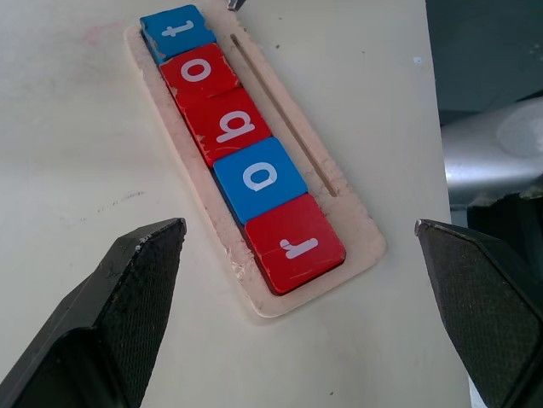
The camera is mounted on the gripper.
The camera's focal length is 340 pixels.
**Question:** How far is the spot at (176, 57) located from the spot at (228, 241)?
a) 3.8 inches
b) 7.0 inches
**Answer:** a) 3.8 inches

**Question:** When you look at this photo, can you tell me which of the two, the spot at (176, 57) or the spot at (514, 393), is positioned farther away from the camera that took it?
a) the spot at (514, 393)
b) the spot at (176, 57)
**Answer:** b) the spot at (176, 57)

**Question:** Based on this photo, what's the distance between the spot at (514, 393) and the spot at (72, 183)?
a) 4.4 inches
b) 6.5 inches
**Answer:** b) 6.5 inches

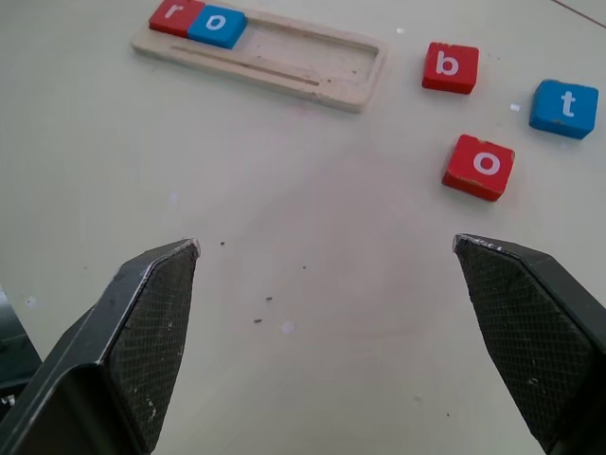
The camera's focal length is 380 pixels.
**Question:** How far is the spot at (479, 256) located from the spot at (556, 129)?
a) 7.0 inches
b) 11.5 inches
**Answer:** a) 7.0 inches

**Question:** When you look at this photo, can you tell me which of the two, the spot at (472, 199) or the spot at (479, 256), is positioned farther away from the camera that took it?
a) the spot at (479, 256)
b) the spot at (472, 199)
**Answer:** b) the spot at (472, 199)

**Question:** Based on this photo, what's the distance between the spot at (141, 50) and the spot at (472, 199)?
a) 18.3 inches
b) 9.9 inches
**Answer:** b) 9.9 inches

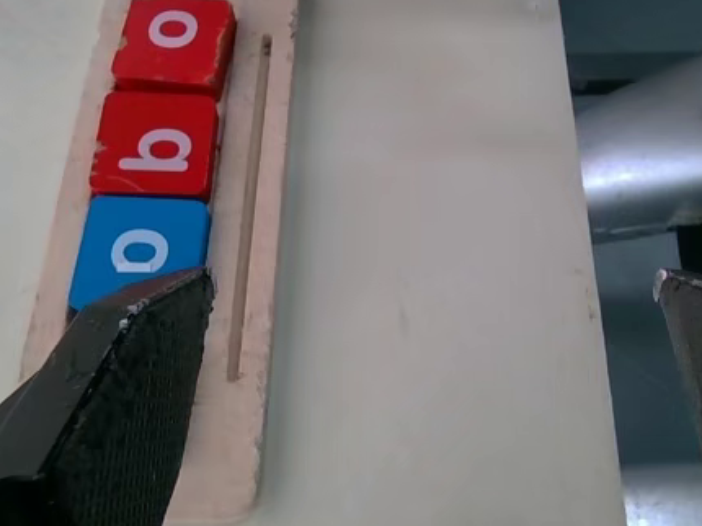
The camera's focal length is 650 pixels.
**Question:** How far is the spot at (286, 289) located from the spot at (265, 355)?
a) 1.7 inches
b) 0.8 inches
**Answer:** b) 0.8 inches

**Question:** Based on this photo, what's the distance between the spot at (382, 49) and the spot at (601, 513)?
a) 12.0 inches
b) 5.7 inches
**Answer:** b) 5.7 inches

